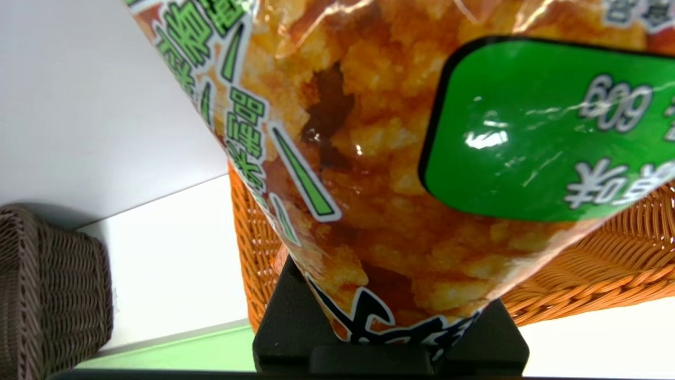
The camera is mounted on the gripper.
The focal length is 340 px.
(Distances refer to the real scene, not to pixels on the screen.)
Distance of the spot at x=43, y=180 relative to the spot at x=515, y=290?

41.9 centimetres.

Estimate the distance that separates the spot at x=265, y=247 and the spot at x=130, y=294.

24.1 centimetres.

what is the distance from camera to the spot at x=130, y=294 minus the distance to the spot at x=265, y=247

12.8 centimetres.

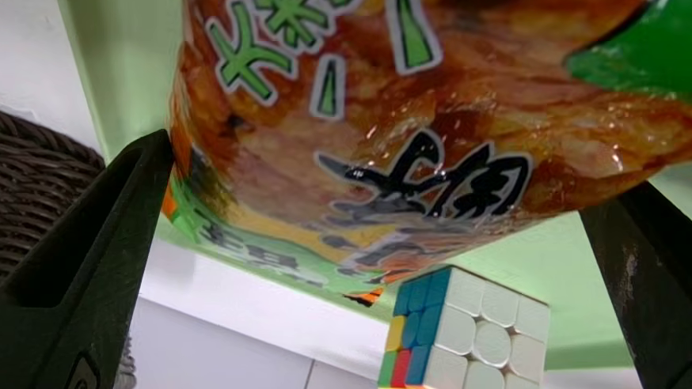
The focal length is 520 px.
Distance of the spot at x=124, y=257 relative to the spot at x=91, y=5?

8.7 centimetres.

Estimate the distance that separates the spot at x=478, y=319 and the spot at x=205, y=18.

20.8 centimetres.

what is the distance from camera to the spot at x=124, y=257 minus the distance to the spot at x=65, y=351

2.2 centimetres.

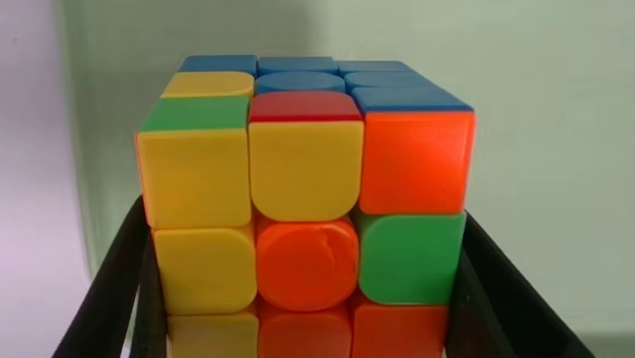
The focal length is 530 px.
Distance of the spot at x=175, y=62 relative to the spot at x=554, y=244?

15.5 centimetres.

Estimate the distance that separates the spot at x=200, y=148 and the spot at x=73, y=269.

12.9 centimetres.

what is the distance from camera to the spot at x=448, y=42 minus the distance to the spot at x=341, y=321

7.1 centimetres.

